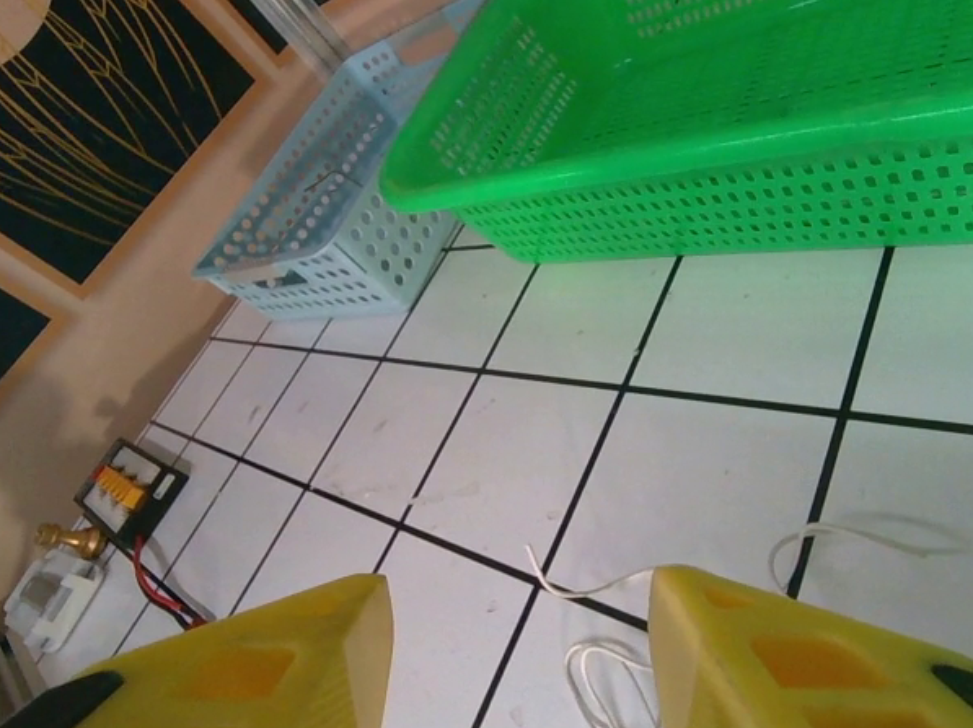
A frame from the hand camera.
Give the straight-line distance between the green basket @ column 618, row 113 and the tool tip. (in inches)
16.6 in.

